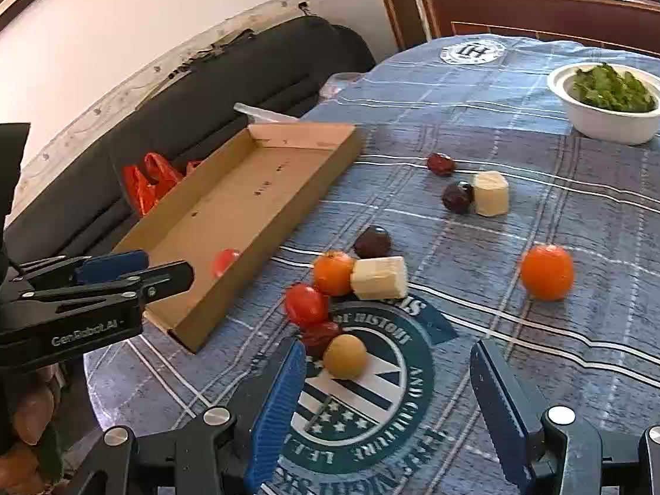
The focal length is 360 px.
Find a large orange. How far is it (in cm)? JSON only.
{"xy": [547, 273], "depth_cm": 20.4}
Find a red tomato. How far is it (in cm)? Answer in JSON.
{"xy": [304, 304], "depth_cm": 24.3}
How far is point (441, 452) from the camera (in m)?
0.172
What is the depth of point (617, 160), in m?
0.287
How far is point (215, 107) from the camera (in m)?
1.100
